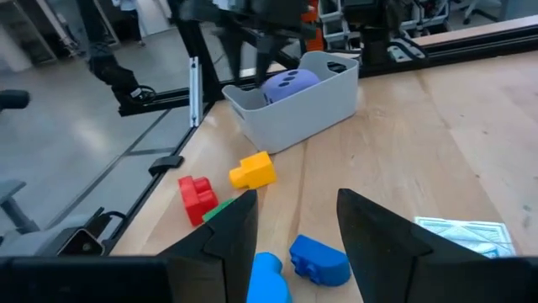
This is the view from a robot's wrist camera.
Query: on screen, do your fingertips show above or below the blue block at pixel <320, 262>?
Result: In the image, the fingertips are above the blue block at pixel <320, 262>.
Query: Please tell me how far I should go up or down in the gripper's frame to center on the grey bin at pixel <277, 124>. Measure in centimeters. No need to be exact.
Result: In the gripper's own frame, the vertical correction needed to align with the grey bin at pixel <277, 124> is 4 cm down.
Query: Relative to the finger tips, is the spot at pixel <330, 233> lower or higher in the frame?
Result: The spot at pixel <330, 233> is lower in the frame.
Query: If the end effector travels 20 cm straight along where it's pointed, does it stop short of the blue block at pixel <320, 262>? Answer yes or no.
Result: no
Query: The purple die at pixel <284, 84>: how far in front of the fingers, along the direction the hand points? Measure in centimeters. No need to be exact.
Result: Approx. 32 cm.
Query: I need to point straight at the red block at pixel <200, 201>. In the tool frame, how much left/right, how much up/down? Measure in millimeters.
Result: In the gripper's own frame, pointing the fingers straight at the red block at pixel <200, 201> calls for a shift of 93 mm left and 111 mm down.
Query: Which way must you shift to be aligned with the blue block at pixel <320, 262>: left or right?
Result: The blue block at pixel <320, 262>? right.
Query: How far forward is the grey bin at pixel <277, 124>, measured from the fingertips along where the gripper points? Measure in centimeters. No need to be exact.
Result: Around 27 cm forward.
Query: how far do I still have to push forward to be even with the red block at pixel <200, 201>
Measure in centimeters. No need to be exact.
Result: Still 18 cm.
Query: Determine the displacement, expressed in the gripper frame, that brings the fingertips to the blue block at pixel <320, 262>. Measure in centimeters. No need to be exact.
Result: It's 3 cm right, 10 cm down and 8 cm forward.
